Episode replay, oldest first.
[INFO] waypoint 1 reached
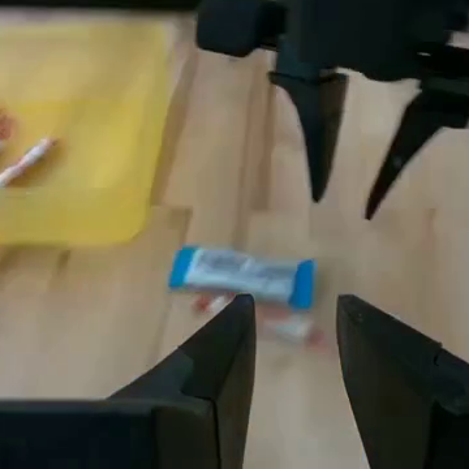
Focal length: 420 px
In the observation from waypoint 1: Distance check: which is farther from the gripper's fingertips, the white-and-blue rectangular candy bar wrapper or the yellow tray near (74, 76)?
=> the yellow tray
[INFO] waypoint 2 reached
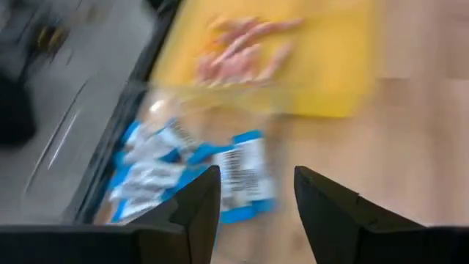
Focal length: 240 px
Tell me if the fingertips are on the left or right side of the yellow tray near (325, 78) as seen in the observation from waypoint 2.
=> left
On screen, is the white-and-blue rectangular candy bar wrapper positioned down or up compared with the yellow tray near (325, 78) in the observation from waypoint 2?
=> down
